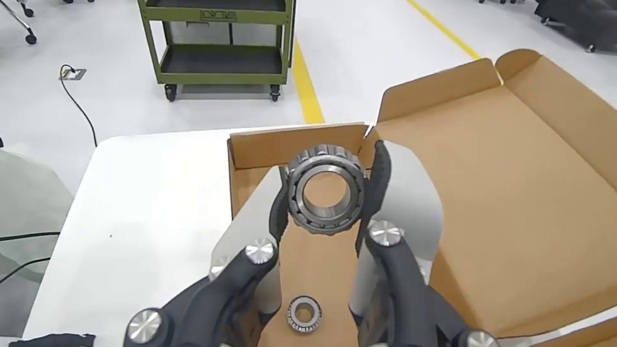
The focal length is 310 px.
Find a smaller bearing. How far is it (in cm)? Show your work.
Position in the image: (305, 314)
Edge pixels: (304, 295), (304, 333)
Span in the image = 333 - 295 = 38 px
Real span ≈ 3.8 cm
Depth = focal length × real span / span in the image = 310 × 3.8 / 38 = 31.0 cm
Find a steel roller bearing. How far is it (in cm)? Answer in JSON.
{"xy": [325, 194], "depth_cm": 44.3}
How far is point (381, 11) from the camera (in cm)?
251.3
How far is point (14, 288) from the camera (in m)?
0.83
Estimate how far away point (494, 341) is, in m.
0.07
